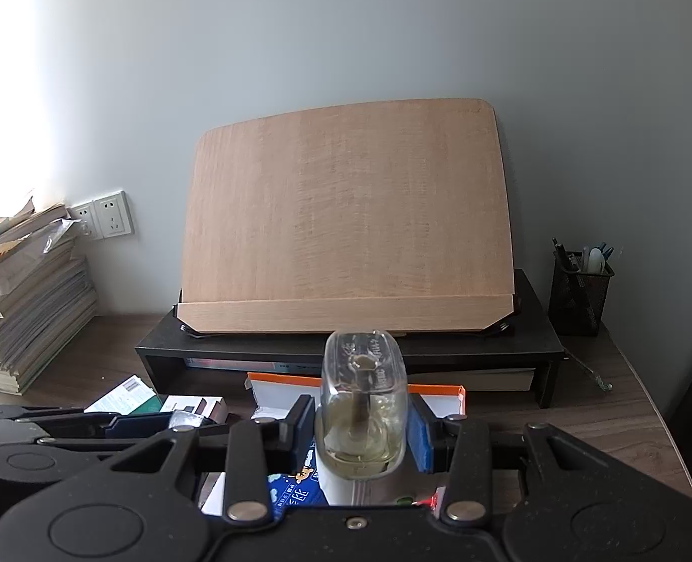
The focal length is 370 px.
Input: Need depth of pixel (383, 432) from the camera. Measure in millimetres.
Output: That's 111 millimetres.
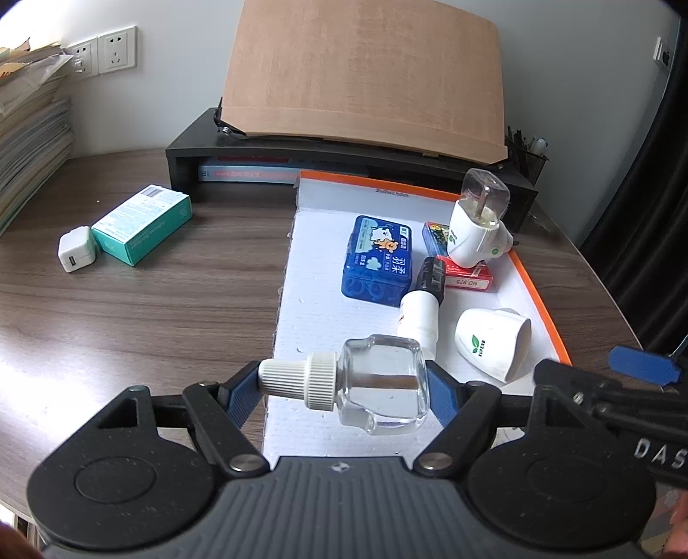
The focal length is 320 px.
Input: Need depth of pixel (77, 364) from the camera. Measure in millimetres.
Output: That's 193 millimetres.
